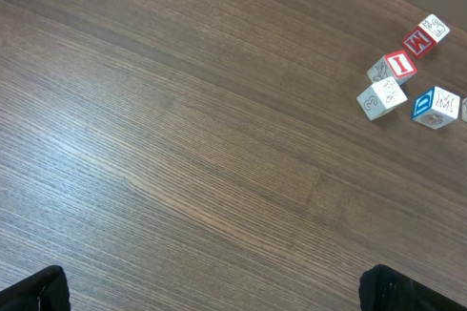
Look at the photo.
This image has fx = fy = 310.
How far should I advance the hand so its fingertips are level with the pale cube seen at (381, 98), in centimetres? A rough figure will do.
Roughly 24 centimetres

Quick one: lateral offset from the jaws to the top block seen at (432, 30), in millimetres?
Right 243 millimetres

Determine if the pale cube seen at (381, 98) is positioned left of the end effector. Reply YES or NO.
NO

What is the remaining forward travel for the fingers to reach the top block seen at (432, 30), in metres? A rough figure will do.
Roughly 0.32 metres

